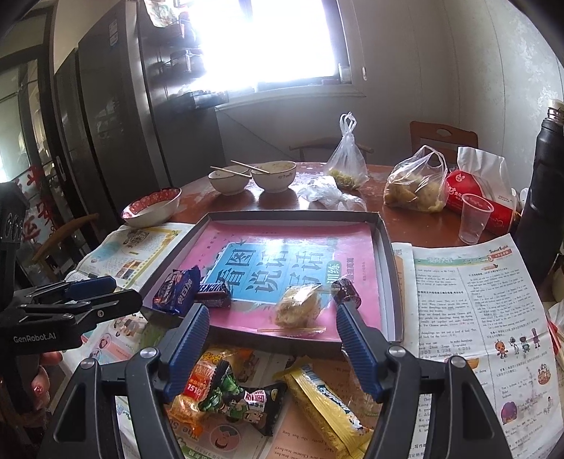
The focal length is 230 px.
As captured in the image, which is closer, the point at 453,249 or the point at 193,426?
the point at 193,426

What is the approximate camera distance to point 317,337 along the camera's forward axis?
200 millimetres

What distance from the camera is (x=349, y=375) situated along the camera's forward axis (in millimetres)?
173

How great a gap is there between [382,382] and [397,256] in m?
0.274

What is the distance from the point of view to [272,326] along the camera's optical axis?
22.2 cm

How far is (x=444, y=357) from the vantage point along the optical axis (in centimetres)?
16.2

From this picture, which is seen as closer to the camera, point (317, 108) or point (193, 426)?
point (193, 426)

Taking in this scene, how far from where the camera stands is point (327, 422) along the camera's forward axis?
11.5 centimetres

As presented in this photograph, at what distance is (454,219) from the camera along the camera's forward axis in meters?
0.372

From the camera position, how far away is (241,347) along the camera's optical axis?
0.194 meters

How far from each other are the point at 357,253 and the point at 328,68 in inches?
50.65

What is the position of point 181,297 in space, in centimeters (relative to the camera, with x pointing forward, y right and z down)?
(22.8, -11.2, 7.4)

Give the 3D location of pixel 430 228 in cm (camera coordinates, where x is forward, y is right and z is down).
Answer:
(35.6, 27.3, -0.6)

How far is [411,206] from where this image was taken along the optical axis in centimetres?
40.9

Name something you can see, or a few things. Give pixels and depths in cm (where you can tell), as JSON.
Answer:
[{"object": "dark cartoon packet", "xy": [247, 399], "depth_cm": 13.7}, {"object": "chocolate bar", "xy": [216, 293], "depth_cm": 24.5}, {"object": "blue biscuit pack", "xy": [177, 289], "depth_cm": 22.8}, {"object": "grey tray", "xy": [392, 269], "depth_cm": 24.1}, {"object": "clear-wrapped pastry", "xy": [299, 306]}, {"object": "yellow wafer pack", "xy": [329, 406], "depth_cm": 12.7}]

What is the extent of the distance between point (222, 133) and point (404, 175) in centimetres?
125.4

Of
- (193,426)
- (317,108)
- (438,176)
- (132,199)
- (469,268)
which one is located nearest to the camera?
(193,426)

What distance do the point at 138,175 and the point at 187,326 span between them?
1.071 m
